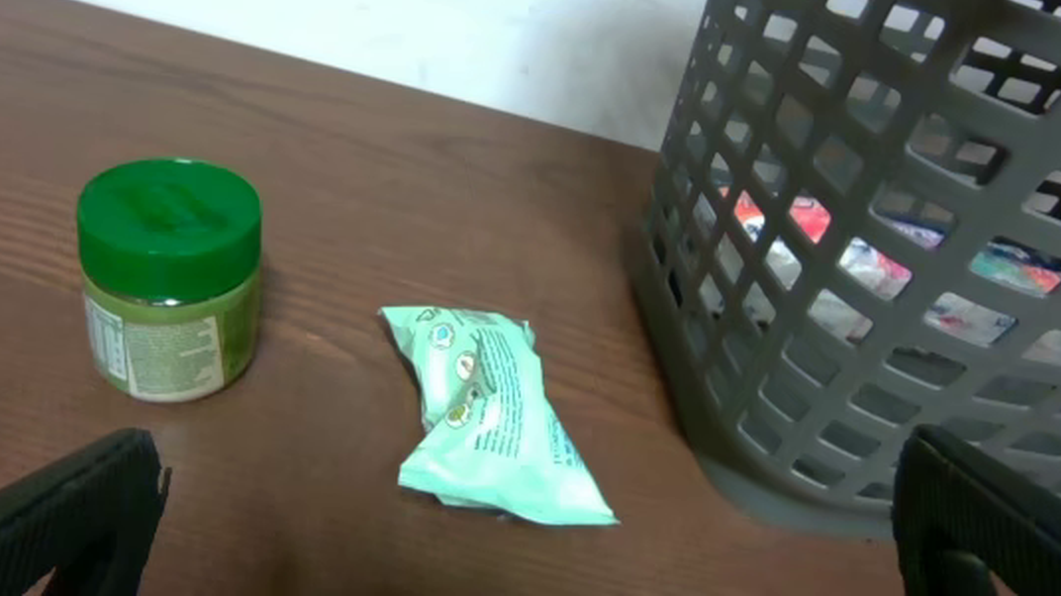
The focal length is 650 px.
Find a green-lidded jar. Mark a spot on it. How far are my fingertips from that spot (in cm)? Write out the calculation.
Where the fingertips would meet: at (464, 468), depth: about 9.5 cm
Green-lidded jar: at (169, 208), depth: about 24.4 cm
Ahead = object depth - fingertip depth = 24.4 - 9.5 = 14.9 cm
Right of the fingertips: about -11.4 cm
Down from the fingertips: about -4.6 cm
Total distance = sqrt(ahead^2 + right^2 + down^2) = sqrt(14.9^2 + (-11.4)^2 + (-4.6)^2) = 19.3 cm
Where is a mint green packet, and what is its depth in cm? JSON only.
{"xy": [493, 458], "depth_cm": 24.0}
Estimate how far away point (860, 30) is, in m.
0.211
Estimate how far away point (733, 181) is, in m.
0.288
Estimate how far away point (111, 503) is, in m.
0.082
